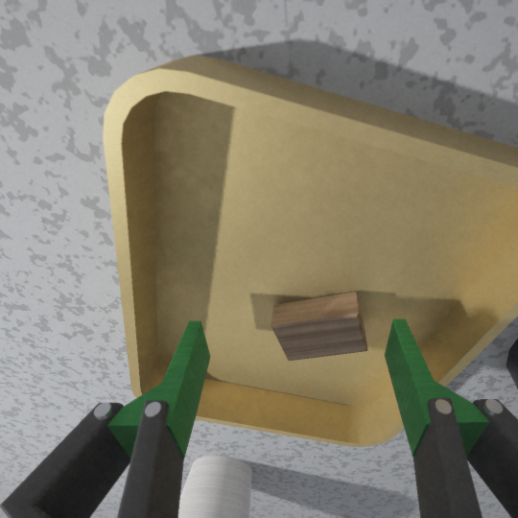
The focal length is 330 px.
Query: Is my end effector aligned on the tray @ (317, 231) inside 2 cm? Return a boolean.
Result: false
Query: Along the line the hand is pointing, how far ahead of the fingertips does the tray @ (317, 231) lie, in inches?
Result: 0.6 in
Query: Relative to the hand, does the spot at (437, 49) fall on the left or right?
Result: right
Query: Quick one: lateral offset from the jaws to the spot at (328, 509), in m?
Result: right: 0.033 m
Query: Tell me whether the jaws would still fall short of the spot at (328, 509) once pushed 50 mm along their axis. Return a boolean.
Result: false
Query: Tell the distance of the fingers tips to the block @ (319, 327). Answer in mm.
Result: 11 mm
